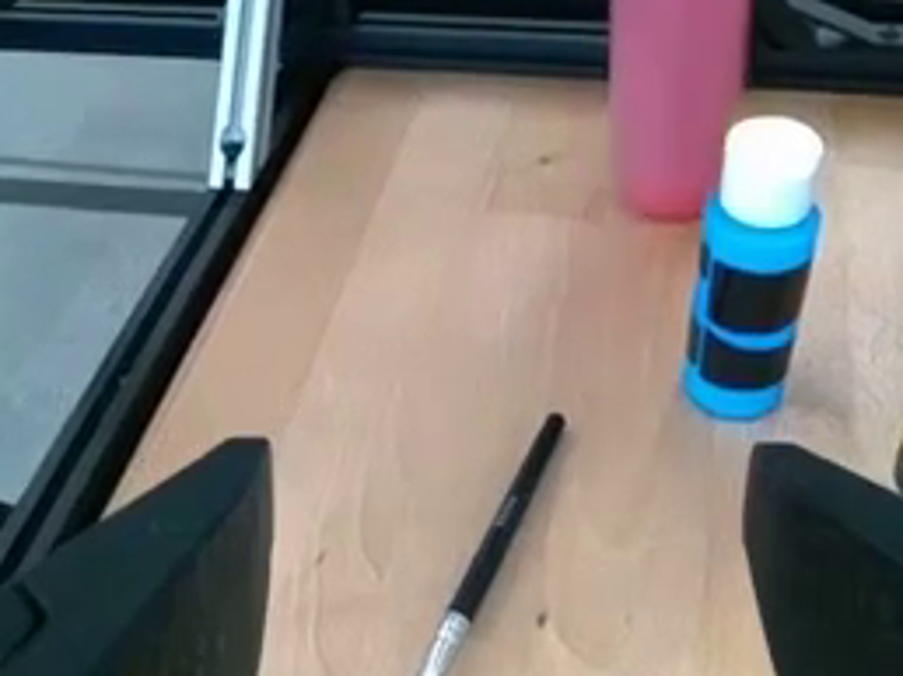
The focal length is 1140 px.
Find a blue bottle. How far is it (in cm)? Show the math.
Pixel: (764, 218)
Opposite edges: (703, 257), (806, 280)
Size in the image = √((806 − 703)² + (280 − 257)²) = 106 px
Physical size ≈ 3.2 cm
Depth = focal length × physical size ÷ size in the image = 1140 × 3.2 ÷ 106 = 34.4 cm
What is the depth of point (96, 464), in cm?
37.9
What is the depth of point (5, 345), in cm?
164.0
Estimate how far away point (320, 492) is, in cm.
36.6
